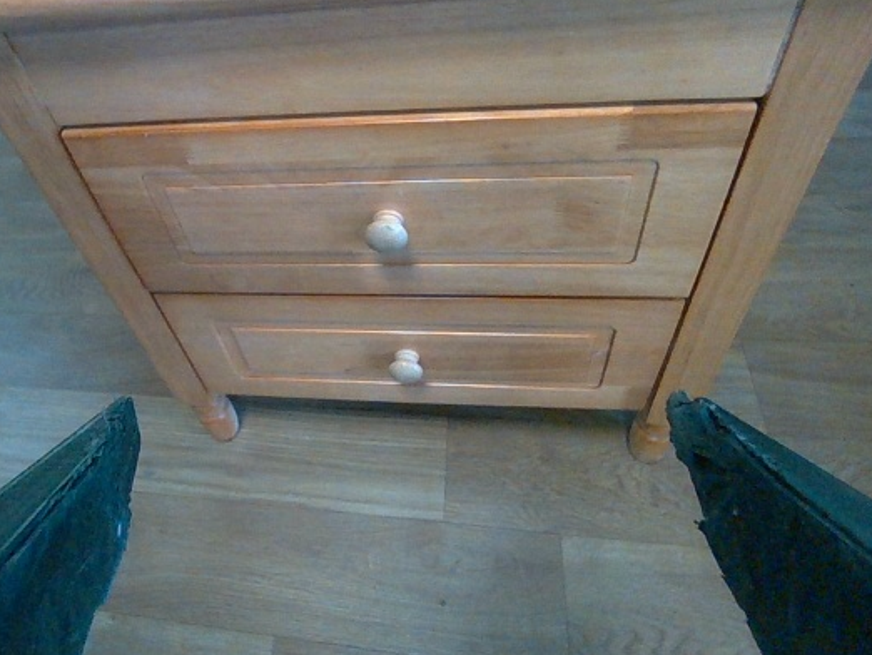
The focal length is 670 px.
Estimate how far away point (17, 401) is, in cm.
77.2
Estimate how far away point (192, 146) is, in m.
0.377
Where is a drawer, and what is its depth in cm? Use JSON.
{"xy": [533, 353], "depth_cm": 48.9}
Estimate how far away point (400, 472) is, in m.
0.643
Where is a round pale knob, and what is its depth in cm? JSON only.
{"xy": [406, 370], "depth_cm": 50.2}
